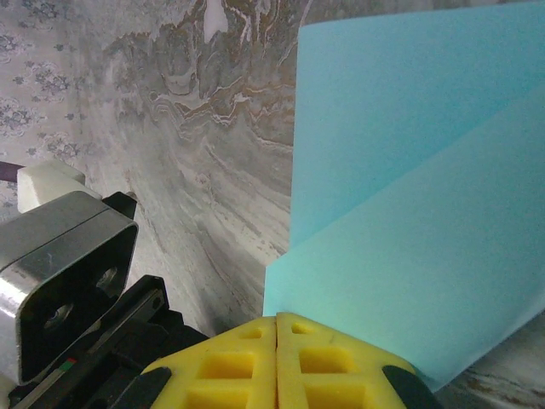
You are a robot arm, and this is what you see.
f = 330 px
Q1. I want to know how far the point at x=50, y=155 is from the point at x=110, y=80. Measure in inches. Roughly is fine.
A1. 14

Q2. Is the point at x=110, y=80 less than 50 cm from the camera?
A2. yes

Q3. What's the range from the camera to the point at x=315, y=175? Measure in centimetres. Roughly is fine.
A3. 9

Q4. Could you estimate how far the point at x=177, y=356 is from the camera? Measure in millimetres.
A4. 69

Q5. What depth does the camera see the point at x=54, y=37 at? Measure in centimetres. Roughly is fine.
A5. 56

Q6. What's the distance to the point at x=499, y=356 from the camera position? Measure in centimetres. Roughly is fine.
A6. 6

